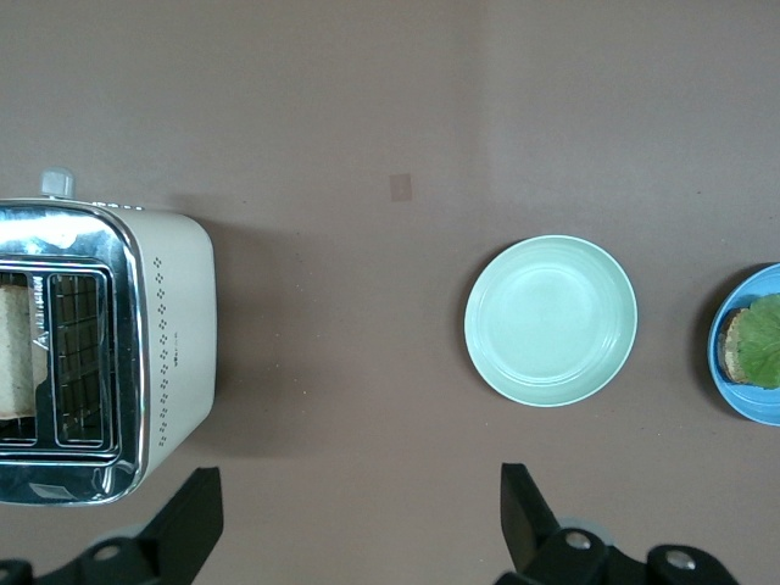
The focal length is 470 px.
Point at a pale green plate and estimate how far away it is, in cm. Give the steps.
Position in the image: (551, 310)
Opposite edges: (489, 382), (613, 258)
Size in pixels = √((613 - 489)² + (382 - 258)²) = 175 px
Real size ≈ 19.9 cm
Distance from the camera = focal length × real size / size in pixels = 470 × 19.9 / 175 = 53.4 cm
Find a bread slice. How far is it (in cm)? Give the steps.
Position in the image: (729, 329)
Opposite edges: (733, 310), (733, 380)
Size in pixels = 380 - 310 = 70 px
Real size ≈ 8.4 cm
Distance from the camera = focal length × real size / size in pixels = 470 × 8.4 / 70 = 56.4 cm
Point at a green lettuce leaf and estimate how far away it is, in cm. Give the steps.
Position in the image: (759, 323)
Opposite edges: (758, 299), (758, 385)
Size in pixels = 385 - 299 = 86 px
Real size ≈ 10.0 cm
Distance from the camera = focal length × real size / size in pixels = 470 × 10.0 / 86 = 54.7 cm
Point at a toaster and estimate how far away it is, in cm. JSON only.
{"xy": [110, 289], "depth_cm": 36.1}
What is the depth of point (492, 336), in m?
0.552
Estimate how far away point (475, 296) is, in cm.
53.8
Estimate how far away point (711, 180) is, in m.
0.545
